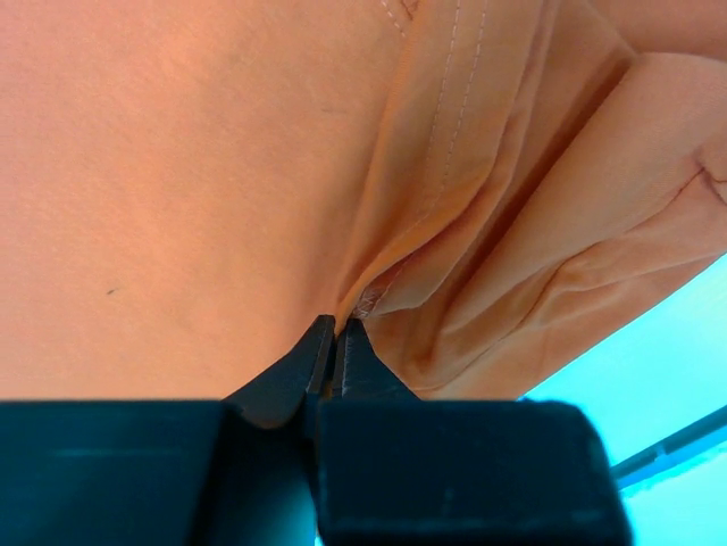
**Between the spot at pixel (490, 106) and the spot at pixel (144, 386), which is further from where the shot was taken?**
spot at pixel (144, 386)

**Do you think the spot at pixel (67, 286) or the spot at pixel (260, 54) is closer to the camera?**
spot at pixel (260, 54)

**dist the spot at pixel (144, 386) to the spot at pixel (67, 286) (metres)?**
0.058

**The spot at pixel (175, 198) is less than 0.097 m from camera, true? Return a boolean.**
False

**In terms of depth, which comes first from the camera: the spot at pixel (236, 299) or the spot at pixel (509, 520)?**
spot at pixel (509, 520)

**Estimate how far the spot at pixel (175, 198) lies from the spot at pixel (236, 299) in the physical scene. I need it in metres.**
0.045

